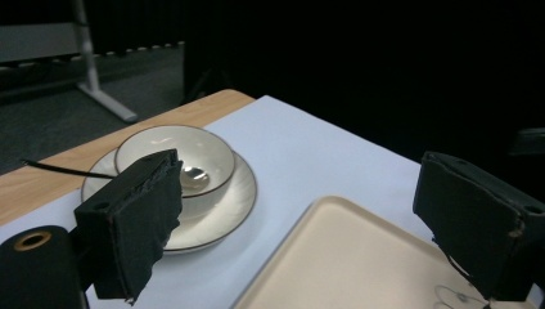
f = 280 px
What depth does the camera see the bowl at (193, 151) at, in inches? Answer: 12.8
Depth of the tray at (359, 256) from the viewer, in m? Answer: 0.313
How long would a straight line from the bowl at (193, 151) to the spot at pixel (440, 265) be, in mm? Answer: 318
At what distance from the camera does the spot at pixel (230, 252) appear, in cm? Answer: 28.8
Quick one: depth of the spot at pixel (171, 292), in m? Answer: 0.244
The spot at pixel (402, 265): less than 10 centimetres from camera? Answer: No
